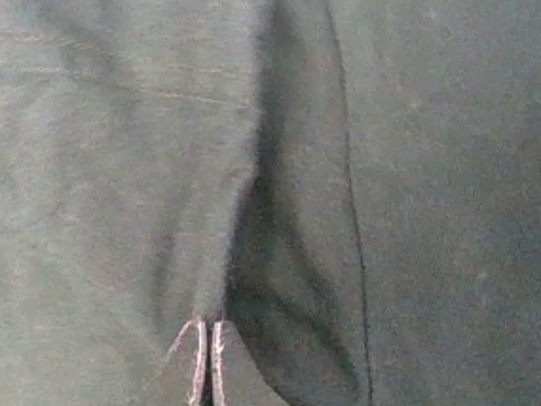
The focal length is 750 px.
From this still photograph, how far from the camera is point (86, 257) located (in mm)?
207

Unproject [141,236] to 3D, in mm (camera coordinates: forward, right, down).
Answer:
(202, -35, 9)

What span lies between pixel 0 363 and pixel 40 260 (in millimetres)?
38

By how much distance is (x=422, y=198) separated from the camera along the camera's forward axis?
0.587ft

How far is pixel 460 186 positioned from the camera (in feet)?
0.577

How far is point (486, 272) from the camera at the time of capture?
0.174 metres

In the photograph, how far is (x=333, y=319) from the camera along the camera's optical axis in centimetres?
18.7

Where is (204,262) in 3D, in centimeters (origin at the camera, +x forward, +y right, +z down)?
(19.6, -1.8, 1.6)

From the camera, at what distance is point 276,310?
192 millimetres

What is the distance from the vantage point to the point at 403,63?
0.179 metres

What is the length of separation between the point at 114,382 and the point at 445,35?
129 millimetres

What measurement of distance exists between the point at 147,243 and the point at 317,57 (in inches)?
2.62

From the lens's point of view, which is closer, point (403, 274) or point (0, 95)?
point (403, 274)

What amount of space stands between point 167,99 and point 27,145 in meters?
0.043

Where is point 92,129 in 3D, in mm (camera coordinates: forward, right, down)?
(204, -49, -20)

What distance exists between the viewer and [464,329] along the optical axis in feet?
0.578

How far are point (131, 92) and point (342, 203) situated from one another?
0.214 ft

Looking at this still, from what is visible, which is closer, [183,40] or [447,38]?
[447,38]

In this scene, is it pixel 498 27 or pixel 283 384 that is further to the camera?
pixel 283 384

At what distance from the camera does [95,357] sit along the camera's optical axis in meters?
0.214

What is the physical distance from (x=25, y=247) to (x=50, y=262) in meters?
0.010
